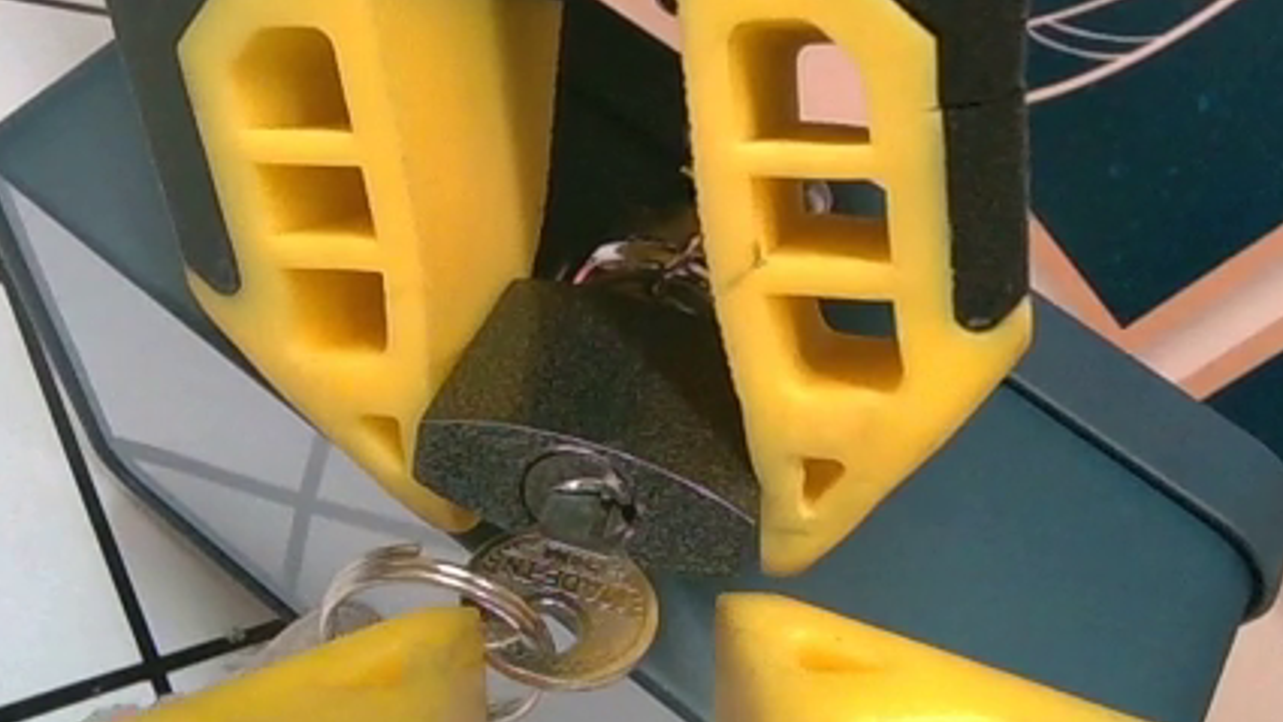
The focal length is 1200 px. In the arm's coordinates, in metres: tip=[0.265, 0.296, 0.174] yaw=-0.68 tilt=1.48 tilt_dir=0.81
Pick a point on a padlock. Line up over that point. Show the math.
Padlock: pixel (578, 406)
Where the gripper would land: below the picture
Offset right in the picture ≈ -0.006 m
Offset up in the picture ≈ 0.022 m
Picture right, in the arm's axes = (cos(yaw), sin(yaw)) = (cos(-0.68), sin(-0.68)) = (0.778, -0.629)
Picture up, in the arm's axes = (-sin(yaw), cos(yaw)) = (0.629, 0.778)
Move = offset right × picture right + offset up × picture up = -0.006 × (0.778, -0.629) + 0.022 × (0.629, 0.778) = (0.009, 0.021) m
Target = tip + move = (0.265, 0.296) + (0.009, 0.021) = (0.274, 0.317) m
Distance to move = √(0.009² + 0.021²) = 0.023 m
Lined up to begin with (within 0.02 m)? 0.023 ≥ 0.02, so no
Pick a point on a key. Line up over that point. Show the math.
Key: pixel (590, 623)
Where the gripper would land: below the picture
Offset right in the picture ≈ 0.008 m
Offset up in the picture ≈ 0.013 m
Picture right, in the arm's axes = (cos(yaw), sin(yaw)) = (cos(-0.68), sin(-0.68)) = (0.778, -0.629)
Picture up, in the arm's axes = (-sin(yaw), cos(yaw)) = (0.629, 0.778)
Move = offset right × picture right + offset up × picture up = 0.008 × (0.778, -0.629) + 0.013 × (0.629, 0.778) = (0.014, 0.005) m
Target = tip + move = (0.265, 0.296) + (0.014, 0.005) = (0.279, 0.301) m
Distance to move = √(0.014² + 0.005²) = 0.015 m
Lined up to begin with (within 0.02 m)? 0.015 < 0.02, so yes
